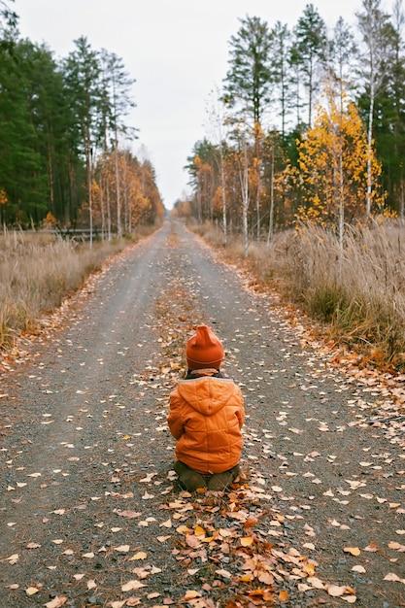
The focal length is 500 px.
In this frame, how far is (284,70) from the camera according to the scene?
33094 mm

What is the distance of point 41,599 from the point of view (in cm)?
291

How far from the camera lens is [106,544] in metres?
3.45

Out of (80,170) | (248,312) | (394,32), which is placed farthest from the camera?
(80,170)

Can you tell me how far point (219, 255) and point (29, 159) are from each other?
15.8 metres

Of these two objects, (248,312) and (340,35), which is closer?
(248,312)

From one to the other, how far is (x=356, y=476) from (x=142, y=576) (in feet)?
7.33

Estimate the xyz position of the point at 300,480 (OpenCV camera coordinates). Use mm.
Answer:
(863, 1550, 4383)

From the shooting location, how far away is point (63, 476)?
4.53 meters

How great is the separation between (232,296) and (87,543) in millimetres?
10424

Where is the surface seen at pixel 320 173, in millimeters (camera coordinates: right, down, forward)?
(4411, -4903, 18703)

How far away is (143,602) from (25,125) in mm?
32994

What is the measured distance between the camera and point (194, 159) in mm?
62750

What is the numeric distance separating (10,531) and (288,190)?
29624 millimetres

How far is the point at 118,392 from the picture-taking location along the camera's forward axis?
6.79 m

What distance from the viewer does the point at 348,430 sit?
5.41 meters

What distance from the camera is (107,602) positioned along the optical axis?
2871 mm

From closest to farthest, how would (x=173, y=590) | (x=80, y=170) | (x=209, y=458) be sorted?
(x=173, y=590)
(x=209, y=458)
(x=80, y=170)

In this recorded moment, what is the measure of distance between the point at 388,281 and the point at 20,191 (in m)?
30.4

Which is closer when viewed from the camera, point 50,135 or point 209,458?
point 209,458

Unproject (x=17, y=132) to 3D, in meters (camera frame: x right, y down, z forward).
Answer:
(-11.64, -10.81, 31.44)

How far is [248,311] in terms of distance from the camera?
38.4ft
